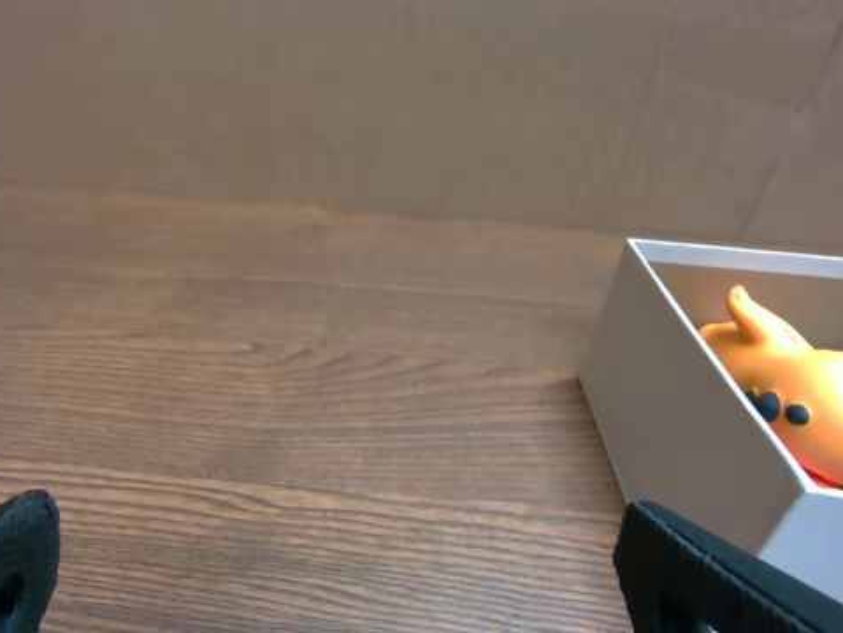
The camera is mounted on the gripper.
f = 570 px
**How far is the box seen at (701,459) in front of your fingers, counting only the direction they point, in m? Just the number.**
0.114

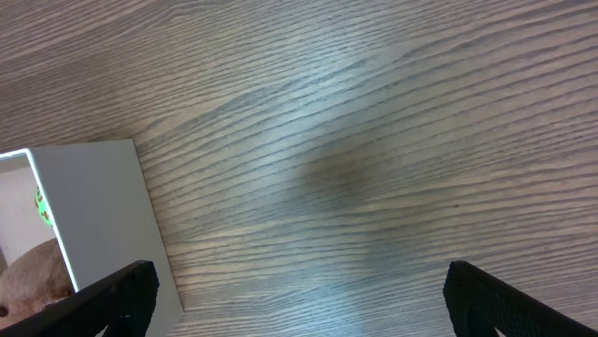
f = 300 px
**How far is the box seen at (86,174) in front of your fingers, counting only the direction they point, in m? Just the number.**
0.130

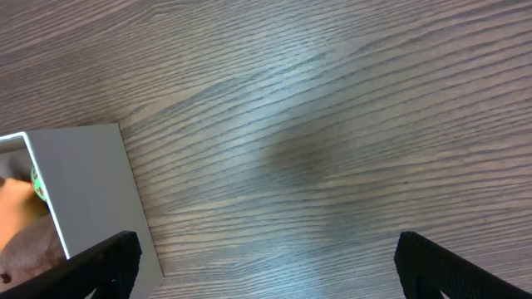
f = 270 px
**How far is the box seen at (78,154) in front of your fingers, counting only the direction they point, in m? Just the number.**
0.131

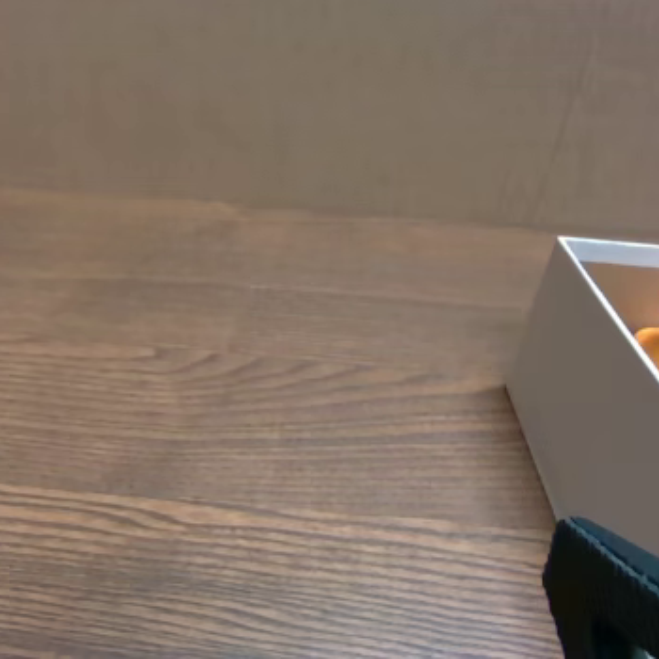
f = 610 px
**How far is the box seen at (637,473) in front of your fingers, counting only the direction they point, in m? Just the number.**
0.113

